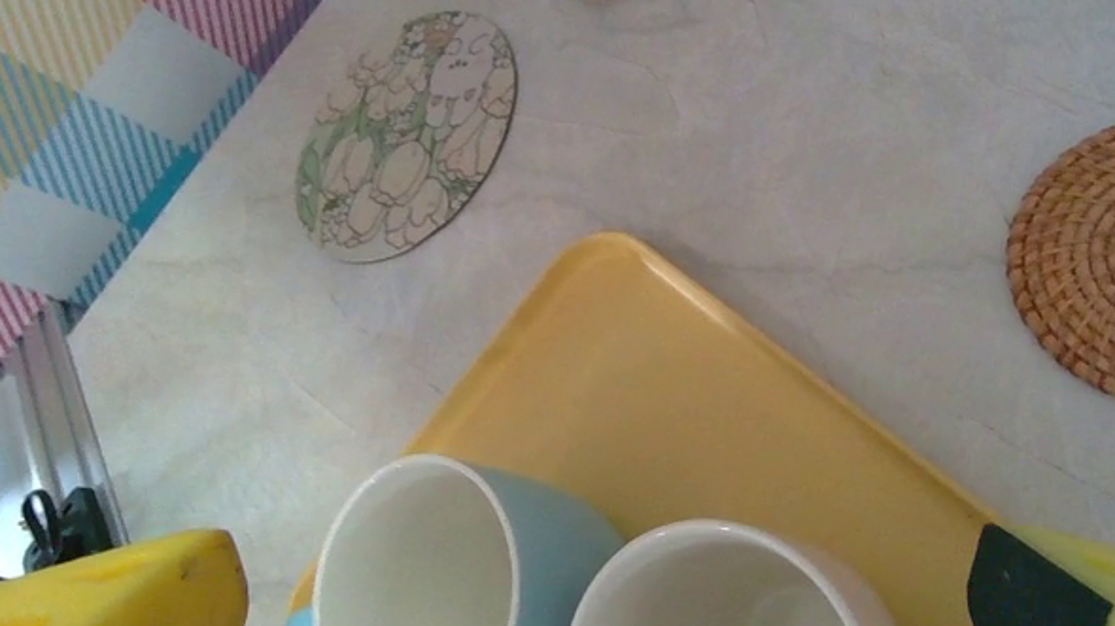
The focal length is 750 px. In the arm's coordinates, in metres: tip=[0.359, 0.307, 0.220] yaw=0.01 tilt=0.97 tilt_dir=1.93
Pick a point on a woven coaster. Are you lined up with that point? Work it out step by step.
Woven coaster: at (1110, 227)
Going straight down, the gripper lands at: (798, 591)
Offset right in the image ≈ 0.101 m
Offset up in the image ≈ 0.117 m
Image right, in the arm's axes = (cos(yaw), sin(yaw)) = (cos(0.01), sin(0.01)) = (1.000, 0.010)
Image up, in the arm's axes = (-sin(yaw), cos(yaw)) = (-0.010, 1.000)
Move = offset right × image right + offset up × image up = 0.101 × (1.000, 0.010) + 0.117 × (-0.010, 1.000) = (0.100, 0.118) m
Goal = tip + move = (0.359, 0.307) + (0.100, 0.118) = (0.459, 0.425) m
Distance to move = √(0.100² + 0.118²) = 0.155 m
Lined up (within 0.02 m)? 0.155 ≥ 0.02, so no
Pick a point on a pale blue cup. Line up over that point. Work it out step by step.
Pale blue cup: at (456, 572)
Going straight down, the gripper lands at: (798, 591)
Offset right in the image ≈ -0.148 m
Offset up in the image ≈ 0.011 m
Image right, in the arm's axes = (cos(yaw), sin(yaw)) = (cos(0.01), sin(0.01)) = (1.000, 0.010)
Image up, in the arm's axes = (-sin(yaw), cos(yaw)) = (-0.010, 1.000)
Move = offset right × image right + offset up × image up = -0.148 × (1.000, 0.010) + 0.011 × (-0.010, 1.000) = (-0.148, 0.010) m
Goal = tip + move = (0.359, 0.307) + (-0.148, 0.010) = (0.211, 0.317) m
Distance to move = √((-0.148)² + 0.010²) = 0.148 m
Lined up already (within 0.02 m)? 0.148 ≥ 0.02, so no
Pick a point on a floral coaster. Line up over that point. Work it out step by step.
Floral coaster: at (405, 142)
Going straight down, the gripper lands at: (798, 591)
Offset right in the image ≈ -0.240 m
Offset up in the image ≈ 0.271 m
Image right, in the arm's axes = (cos(yaw), sin(yaw)) = (cos(0.01), sin(0.01)) = (1.000, 0.010)
Image up, in the arm's axes = (-sin(yaw), cos(yaw)) = (-0.010, 1.000)
Move = offset right × image right + offset up × image up = -0.240 × (1.000, 0.010) + 0.271 × (-0.010, 1.000) = (-0.243, 0.269) m
Goal = tip + move = (0.359, 0.307) + (-0.243, 0.269) = (0.116, 0.576) m
Distance to move = √((-0.243)² + 0.269²) = 0.363 m
Lined up already (within 0.02 m)? 0.363 ≥ 0.02, so no
